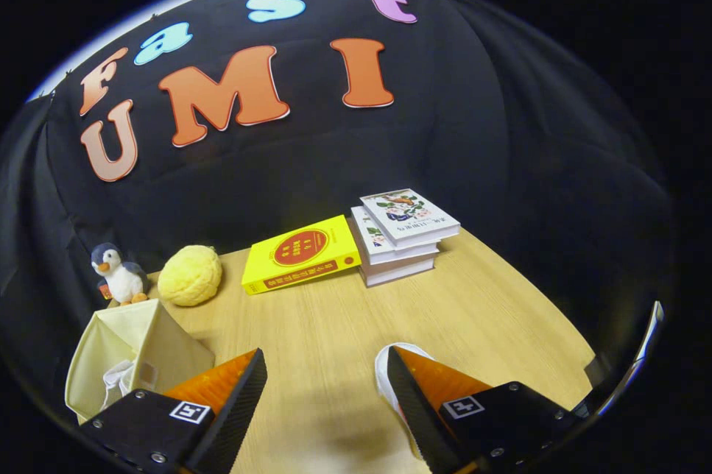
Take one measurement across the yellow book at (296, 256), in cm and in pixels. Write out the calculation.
Real size: about 25.2 cm
Edge pixels: (244, 273), (354, 239)
Size in the image = sqrt((354 - 244)^2 + (273 - 239)^2) = 115 px
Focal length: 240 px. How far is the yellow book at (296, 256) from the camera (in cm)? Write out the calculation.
Depth = focal length * real size / size in the image = 240 * 25.2 / 115 = 52.6 cm
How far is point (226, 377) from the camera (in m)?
0.10
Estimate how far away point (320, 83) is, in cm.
50.4
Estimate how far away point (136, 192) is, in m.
0.62
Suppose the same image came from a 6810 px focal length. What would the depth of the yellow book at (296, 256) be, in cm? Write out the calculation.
Depth = focal length * real size / size in the image = 6810 * 25.2 / 115 = 1492.3 cm
